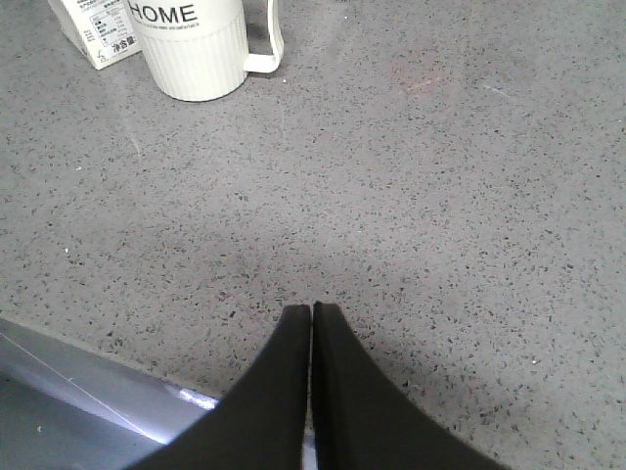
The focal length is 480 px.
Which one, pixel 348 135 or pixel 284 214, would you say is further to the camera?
pixel 348 135

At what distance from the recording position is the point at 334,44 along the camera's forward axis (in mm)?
400

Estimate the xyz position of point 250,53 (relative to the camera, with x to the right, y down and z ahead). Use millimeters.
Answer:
(-49, -140, 399)

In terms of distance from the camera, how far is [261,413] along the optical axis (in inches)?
2.72

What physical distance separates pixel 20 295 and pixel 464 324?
24.9 centimetres

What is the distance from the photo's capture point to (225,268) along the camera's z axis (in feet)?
0.93

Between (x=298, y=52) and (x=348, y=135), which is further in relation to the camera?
(x=298, y=52)

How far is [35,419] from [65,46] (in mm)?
895

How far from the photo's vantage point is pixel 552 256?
0.920 ft

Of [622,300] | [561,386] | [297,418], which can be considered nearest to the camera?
[297,418]

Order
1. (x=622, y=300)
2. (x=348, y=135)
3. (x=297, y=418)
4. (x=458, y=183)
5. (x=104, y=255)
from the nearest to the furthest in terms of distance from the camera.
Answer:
(x=297, y=418) → (x=622, y=300) → (x=104, y=255) → (x=458, y=183) → (x=348, y=135)

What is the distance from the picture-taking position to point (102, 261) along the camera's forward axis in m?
0.29

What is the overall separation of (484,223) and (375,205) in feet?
0.22

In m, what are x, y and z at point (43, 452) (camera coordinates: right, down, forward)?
(-0.536, 0.461, 0.977)

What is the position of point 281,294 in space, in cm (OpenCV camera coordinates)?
(-1.6, 4.0, 27.2)

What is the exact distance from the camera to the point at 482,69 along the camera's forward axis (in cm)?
37.6

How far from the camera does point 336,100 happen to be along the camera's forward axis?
36.2cm

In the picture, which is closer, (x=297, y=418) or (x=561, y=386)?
(x=297, y=418)

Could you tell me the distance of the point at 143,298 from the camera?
27.4 cm

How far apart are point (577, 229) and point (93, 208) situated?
0.985ft

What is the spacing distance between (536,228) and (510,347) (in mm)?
81

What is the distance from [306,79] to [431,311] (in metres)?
0.21

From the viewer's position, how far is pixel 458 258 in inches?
11.08
